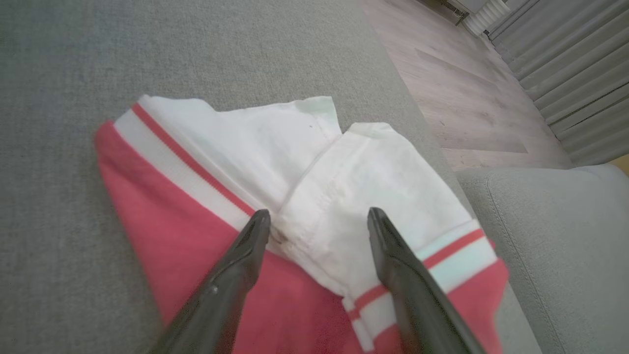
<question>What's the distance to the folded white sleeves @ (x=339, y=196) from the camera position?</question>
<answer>5in</answer>
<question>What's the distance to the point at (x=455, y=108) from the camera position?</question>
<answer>53in</answer>
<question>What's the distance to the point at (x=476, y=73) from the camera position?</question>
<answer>74in</answer>
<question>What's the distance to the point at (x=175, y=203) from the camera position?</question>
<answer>4in</answer>
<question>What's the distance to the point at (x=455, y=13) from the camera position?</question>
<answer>95in</answer>
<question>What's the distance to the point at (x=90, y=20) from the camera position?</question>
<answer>5in</answer>
